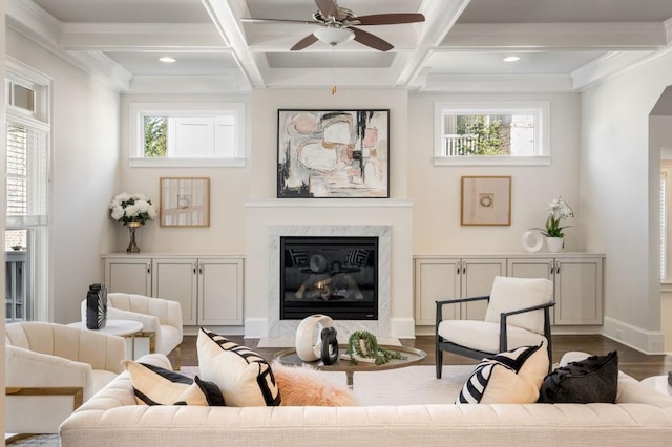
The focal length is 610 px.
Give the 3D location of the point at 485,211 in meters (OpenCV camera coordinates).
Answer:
(1.71, -0.14, 6.95)

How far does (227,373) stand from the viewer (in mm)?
2039

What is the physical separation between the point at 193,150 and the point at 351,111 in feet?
6.34

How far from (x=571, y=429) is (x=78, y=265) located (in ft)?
16.3

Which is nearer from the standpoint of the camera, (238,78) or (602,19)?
(602,19)

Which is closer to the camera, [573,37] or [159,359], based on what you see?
[159,359]

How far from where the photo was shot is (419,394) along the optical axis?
14.5 ft

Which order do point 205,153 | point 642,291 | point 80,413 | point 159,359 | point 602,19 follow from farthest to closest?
1. point 205,153
2. point 642,291
3. point 602,19
4. point 159,359
5. point 80,413

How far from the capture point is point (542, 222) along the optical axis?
22.9 ft

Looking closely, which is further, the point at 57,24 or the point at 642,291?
the point at 642,291

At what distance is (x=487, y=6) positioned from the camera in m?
4.44

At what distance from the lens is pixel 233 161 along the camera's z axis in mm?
6879

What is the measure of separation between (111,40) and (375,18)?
2462mm

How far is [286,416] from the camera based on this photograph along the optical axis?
1.86 meters

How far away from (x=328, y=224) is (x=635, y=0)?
3383mm

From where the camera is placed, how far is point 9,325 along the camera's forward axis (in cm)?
345

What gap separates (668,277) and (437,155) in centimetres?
269

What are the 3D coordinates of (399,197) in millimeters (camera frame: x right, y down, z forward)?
(668, -270, 6395)

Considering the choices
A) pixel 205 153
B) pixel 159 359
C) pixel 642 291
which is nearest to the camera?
pixel 159 359

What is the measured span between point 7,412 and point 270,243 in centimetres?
351

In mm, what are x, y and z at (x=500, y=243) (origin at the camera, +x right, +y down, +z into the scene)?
(1883, 235, 6973)

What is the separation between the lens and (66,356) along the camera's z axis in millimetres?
3623

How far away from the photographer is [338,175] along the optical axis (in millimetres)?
6359
